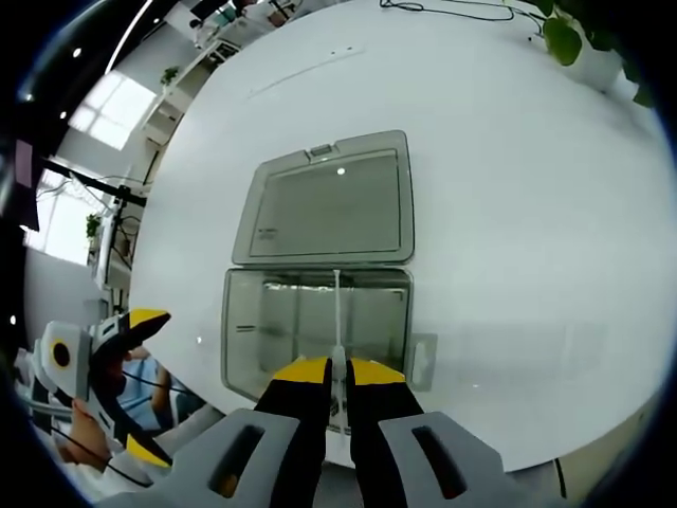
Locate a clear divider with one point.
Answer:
(336,309)

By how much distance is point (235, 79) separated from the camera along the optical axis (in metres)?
0.453

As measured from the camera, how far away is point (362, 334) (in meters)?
0.174

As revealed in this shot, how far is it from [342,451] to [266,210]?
251 mm

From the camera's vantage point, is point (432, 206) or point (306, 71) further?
point (306, 71)

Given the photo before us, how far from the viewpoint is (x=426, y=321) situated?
6.19 inches

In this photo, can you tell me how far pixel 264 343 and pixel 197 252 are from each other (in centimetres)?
19.5

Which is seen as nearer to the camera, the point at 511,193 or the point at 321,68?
the point at 511,193

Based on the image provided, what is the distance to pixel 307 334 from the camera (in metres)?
0.194

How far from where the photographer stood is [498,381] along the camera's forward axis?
121mm

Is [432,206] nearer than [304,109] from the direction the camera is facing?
Yes

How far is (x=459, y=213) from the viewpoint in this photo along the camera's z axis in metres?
0.162

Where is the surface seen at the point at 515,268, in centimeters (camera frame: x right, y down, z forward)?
(13.7, 0.7, 13.4)

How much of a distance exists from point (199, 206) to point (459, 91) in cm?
42.3

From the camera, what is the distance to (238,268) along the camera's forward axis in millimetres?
190

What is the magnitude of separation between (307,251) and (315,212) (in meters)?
0.036

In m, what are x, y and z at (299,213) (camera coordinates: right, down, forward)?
(-0.035, -0.041, 0.195)

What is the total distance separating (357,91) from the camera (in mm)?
236
